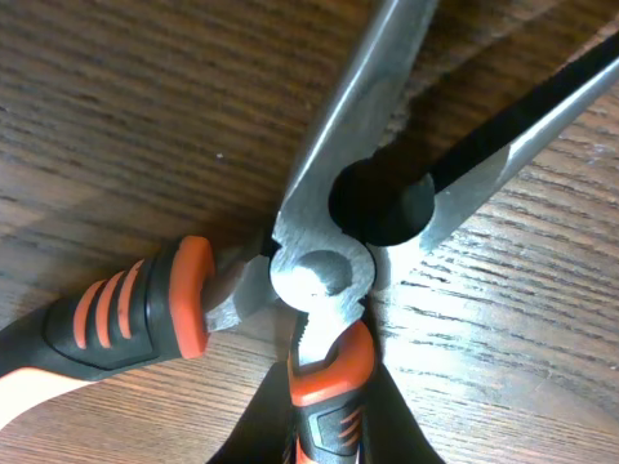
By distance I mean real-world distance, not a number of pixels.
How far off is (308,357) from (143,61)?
0.179 ft

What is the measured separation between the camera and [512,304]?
3.31 inches

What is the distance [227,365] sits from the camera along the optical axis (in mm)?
99

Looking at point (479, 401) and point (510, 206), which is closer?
point (510, 206)

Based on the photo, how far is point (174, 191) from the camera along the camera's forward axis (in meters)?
0.073

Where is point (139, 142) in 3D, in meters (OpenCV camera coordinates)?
(-0.028, -0.015, 0.069)

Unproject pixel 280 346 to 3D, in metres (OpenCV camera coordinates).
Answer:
(-0.006, 0.026, 0.094)

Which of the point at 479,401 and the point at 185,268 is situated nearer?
the point at 185,268

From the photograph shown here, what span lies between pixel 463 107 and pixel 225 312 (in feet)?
0.162

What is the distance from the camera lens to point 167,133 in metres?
0.068

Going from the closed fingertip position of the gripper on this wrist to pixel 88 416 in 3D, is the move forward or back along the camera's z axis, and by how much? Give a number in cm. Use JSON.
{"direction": "forward", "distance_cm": 1.9}

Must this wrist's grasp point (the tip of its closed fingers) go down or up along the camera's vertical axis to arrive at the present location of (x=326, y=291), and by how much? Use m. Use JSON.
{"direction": "up", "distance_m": 0.025}

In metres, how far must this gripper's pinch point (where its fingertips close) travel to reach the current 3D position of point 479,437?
0.051

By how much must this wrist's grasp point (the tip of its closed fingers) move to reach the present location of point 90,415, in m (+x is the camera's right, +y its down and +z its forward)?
(-0.062, 0.015, 0.019)

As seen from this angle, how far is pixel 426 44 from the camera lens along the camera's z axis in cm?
5.8

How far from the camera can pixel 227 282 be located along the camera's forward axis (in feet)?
0.221

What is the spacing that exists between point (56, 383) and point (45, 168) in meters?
0.039

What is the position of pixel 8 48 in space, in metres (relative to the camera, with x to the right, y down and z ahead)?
(-0.044, -0.027, 0.062)

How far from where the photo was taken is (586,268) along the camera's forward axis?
0.078 m

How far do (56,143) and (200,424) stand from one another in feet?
0.264

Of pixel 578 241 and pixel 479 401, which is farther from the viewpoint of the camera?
pixel 479 401

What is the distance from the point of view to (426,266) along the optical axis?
0.080m

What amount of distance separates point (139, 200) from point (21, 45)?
0.028 metres

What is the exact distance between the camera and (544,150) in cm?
6.6
